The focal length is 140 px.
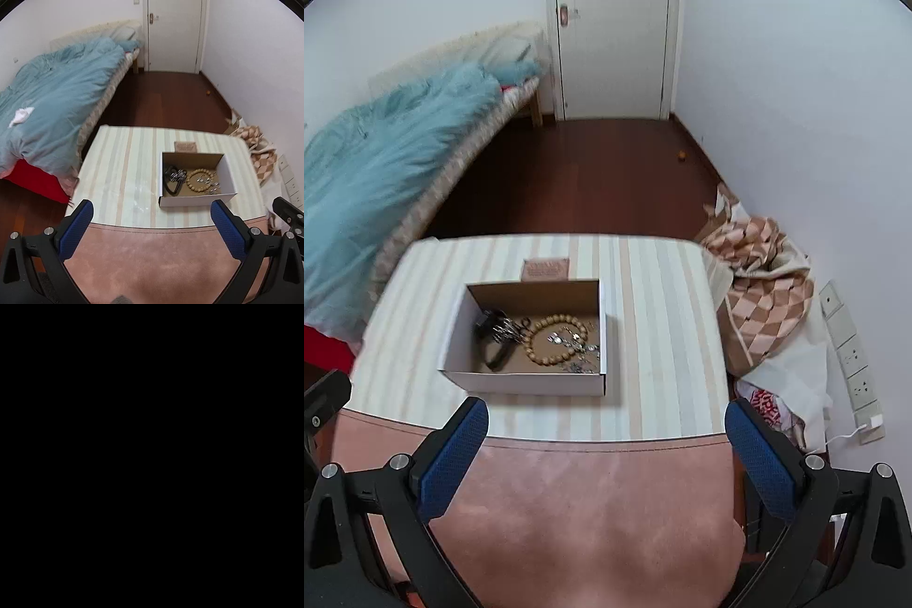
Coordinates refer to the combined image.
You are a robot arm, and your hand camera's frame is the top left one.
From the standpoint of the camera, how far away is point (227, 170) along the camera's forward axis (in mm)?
330

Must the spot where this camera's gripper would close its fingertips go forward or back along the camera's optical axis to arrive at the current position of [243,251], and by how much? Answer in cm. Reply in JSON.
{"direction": "back", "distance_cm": 7.6}

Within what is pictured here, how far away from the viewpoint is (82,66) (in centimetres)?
71.5

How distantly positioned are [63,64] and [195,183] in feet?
5.405

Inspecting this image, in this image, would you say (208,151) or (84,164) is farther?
(208,151)

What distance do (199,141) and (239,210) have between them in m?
0.262

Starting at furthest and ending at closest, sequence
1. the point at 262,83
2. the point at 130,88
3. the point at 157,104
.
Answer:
1. the point at 130,88
2. the point at 157,104
3. the point at 262,83

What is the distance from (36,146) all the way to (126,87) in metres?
1.627

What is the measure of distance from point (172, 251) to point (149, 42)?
242.9 cm

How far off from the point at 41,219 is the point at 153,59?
2.480 m

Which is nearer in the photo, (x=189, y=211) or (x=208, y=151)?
(x=189, y=211)

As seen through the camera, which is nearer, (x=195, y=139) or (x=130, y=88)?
(x=195, y=139)

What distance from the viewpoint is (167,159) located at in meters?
0.374

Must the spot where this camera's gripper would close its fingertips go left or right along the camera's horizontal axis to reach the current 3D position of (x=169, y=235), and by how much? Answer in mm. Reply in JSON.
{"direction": "right", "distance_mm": 41}

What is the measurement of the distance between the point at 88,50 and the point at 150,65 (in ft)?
3.701

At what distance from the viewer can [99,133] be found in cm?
50.4

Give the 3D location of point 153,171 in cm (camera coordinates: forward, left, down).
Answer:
(40.2, -0.2, 5.6)

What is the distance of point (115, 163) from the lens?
420 millimetres

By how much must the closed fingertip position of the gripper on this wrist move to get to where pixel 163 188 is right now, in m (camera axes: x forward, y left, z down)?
(0.236, -0.032, 0.054)

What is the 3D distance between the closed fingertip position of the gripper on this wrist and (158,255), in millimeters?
229

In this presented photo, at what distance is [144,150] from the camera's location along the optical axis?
0.452 m

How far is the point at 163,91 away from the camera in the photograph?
5.391 ft

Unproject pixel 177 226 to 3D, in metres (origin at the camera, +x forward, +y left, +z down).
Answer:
(0.303, -0.062, 0.175)

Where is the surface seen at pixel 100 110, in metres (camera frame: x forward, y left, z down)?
(0.656, 0.254, -0.205)

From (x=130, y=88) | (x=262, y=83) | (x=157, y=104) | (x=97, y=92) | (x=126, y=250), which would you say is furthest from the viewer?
(x=130, y=88)

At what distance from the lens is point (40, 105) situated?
37.3 cm

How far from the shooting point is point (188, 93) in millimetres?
1627
